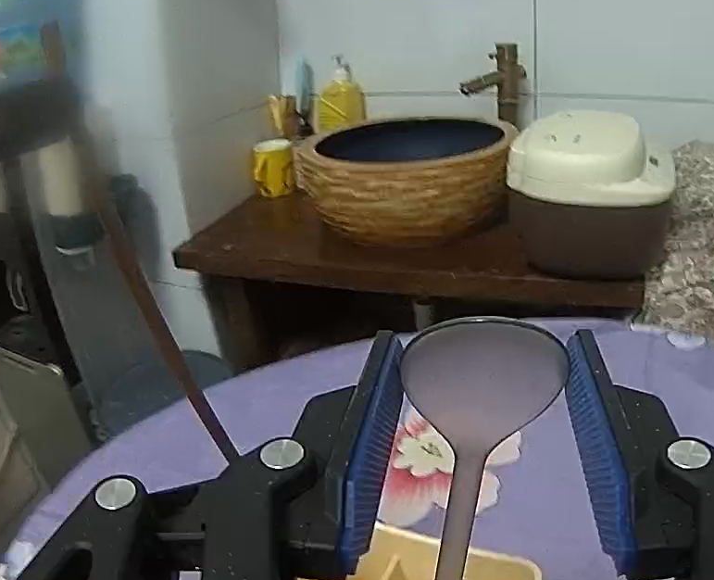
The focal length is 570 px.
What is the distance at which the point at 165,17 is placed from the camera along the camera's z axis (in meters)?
0.89

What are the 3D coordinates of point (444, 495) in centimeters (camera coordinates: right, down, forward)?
(6.6, 17.3, 45.3)

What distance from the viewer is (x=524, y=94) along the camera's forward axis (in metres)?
1.09

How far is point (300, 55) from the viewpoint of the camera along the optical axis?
1.23 meters

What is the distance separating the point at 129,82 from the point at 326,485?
41.31 inches

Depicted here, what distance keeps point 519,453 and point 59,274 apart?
838 millimetres

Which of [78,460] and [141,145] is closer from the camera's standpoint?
[141,145]

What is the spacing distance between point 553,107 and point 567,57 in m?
0.11

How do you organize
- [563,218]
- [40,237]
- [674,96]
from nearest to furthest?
1. [563,218]
2. [40,237]
3. [674,96]

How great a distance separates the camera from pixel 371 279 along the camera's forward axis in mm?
861

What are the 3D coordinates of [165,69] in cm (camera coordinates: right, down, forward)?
(-35.6, -37.0, 91.8)

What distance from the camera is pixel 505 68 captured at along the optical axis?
3.235ft

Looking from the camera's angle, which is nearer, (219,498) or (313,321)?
(219,498)

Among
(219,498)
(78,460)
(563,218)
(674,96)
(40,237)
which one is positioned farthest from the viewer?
(78,460)

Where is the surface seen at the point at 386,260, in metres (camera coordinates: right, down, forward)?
(0.045, -0.045, 0.871)

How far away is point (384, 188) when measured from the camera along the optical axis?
825 mm

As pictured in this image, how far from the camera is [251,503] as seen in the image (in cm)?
7.3

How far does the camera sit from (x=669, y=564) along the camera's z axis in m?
0.06

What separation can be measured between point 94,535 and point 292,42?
1.30 metres

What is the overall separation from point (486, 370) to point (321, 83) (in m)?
1.22

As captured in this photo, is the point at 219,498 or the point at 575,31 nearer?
the point at 219,498

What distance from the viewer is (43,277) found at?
91.4 centimetres

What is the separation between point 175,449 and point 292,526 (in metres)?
0.51
